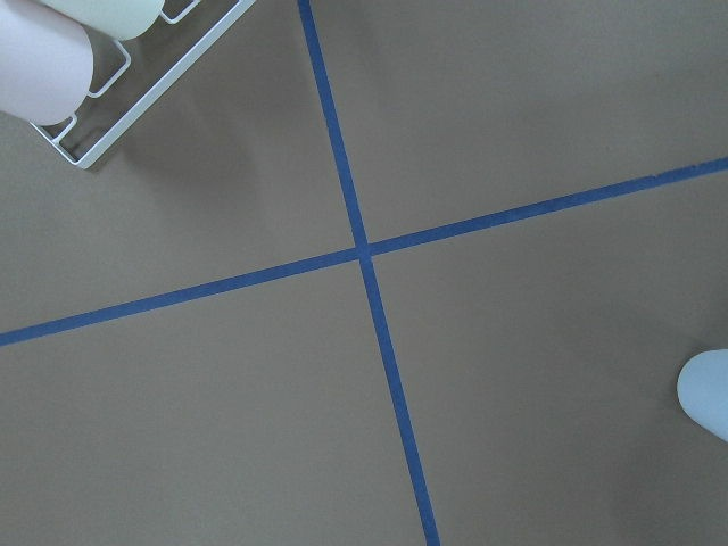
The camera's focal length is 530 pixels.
[INFO] distance camera to pixel <645, 126> (cm): 42
[INFO] depth reading for pixel <213, 23> (cm): 43
[INFO] distance camera to pixel <264, 471> (cm): 41
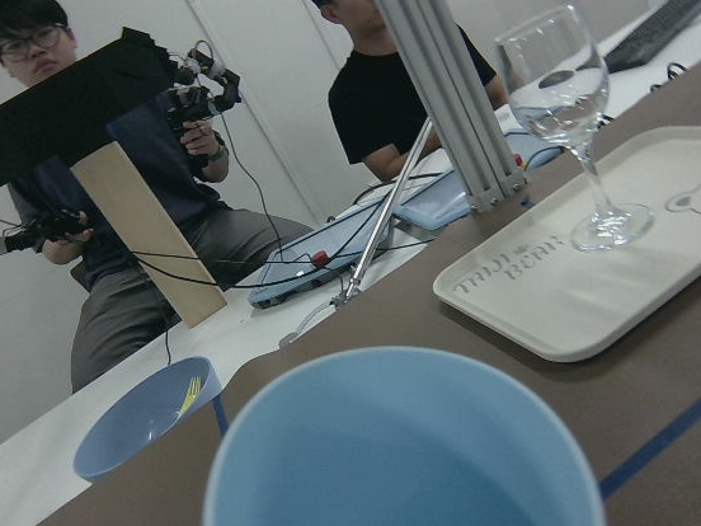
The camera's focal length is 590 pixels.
[INFO] distance camera to pixel <161, 423> (cm): 78
[INFO] depth reading for pixel <315, 299> (cm): 101
[INFO] distance camera to pixel <391, 114> (cm): 164
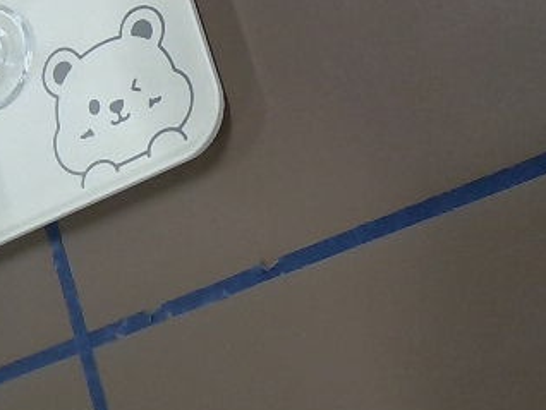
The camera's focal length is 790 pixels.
[INFO] distance camera to pixel <503, 292> (cm): 39
[INFO] depth reading for pixel <126, 14> (cm): 49
[INFO] distance camera to pixel <241, 136> (cm): 45
